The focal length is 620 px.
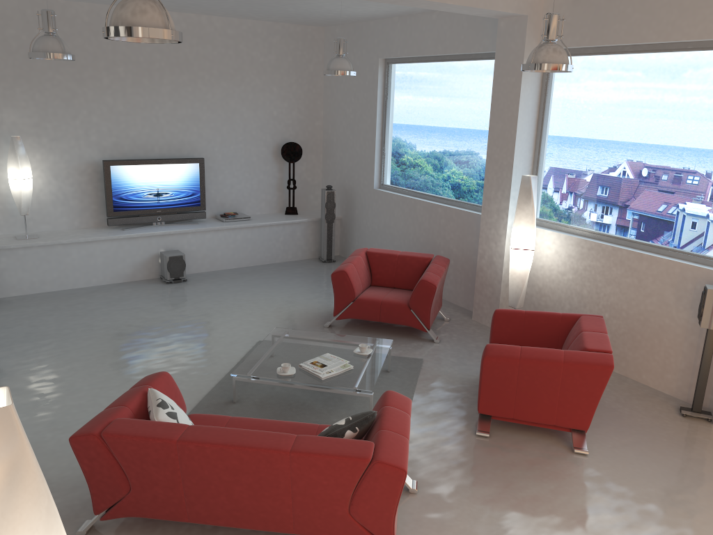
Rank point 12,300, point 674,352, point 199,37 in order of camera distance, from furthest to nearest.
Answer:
point 199,37 > point 12,300 > point 674,352

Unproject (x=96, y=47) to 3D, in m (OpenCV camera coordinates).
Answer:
(-3.33, -2.81, 7.90)

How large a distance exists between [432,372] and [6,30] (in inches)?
250

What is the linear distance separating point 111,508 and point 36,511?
87.8 inches

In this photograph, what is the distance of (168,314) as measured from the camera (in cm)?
708

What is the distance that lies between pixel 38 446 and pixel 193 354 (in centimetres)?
180

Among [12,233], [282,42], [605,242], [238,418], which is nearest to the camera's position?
[238,418]

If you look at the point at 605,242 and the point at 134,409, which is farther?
the point at 605,242

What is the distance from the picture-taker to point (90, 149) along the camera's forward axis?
8150 mm

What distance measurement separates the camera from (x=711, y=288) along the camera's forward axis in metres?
4.84

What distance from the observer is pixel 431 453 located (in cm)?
447

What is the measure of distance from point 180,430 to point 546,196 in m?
4.69

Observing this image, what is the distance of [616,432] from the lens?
4.84 meters

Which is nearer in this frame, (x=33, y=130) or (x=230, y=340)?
(x=230, y=340)

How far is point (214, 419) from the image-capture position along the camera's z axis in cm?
406

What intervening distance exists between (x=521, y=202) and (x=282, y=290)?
3.41m

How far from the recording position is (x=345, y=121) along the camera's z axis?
30.9 feet

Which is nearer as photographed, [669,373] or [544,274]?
[669,373]

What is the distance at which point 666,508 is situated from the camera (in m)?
3.95

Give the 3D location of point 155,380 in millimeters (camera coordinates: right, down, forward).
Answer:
(-1280, 717, 3934)

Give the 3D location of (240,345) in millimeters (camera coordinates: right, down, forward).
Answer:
(-1180, 790, 6283)

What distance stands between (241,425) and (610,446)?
109 inches

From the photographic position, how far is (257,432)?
3284 mm
